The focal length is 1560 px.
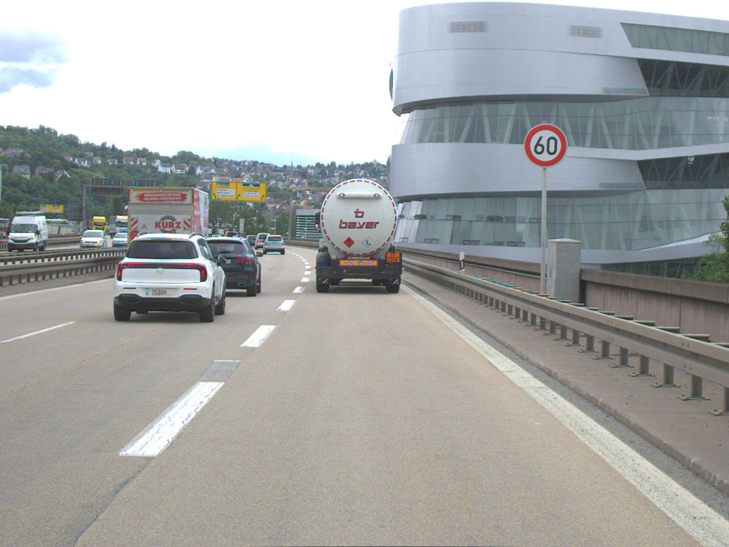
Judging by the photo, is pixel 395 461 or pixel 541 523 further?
pixel 395 461

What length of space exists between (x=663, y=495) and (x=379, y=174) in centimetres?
3538

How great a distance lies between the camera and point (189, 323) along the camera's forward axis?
94.4 ft

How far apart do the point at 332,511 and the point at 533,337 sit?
1645 centimetres

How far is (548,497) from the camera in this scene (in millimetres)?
9635

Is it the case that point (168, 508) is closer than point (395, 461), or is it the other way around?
point (168, 508)

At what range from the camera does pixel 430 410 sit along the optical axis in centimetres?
1452

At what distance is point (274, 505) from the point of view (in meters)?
9.24

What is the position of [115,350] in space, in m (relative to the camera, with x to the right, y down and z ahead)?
(-3.50, 1.07, 21.96)

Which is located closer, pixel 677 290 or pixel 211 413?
pixel 211 413

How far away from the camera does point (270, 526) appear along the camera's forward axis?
336 inches

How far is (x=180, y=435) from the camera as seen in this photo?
12635 mm

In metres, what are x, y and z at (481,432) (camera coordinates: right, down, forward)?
(0.98, 1.31, 12.97)

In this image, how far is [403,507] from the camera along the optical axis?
922 cm

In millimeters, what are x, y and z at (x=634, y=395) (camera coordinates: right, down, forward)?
(2672, 1201, 15452)

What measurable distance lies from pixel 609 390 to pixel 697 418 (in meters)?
2.69

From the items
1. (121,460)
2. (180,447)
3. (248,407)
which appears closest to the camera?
(121,460)

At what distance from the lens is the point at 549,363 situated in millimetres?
19900

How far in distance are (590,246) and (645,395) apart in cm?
1269

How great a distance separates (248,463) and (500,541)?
320 centimetres

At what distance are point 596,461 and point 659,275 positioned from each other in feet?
39.6

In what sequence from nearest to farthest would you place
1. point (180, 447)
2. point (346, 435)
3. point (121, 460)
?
point (121, 460) < point (180, 447) < point (346, 435)

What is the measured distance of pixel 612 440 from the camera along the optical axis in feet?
41.1
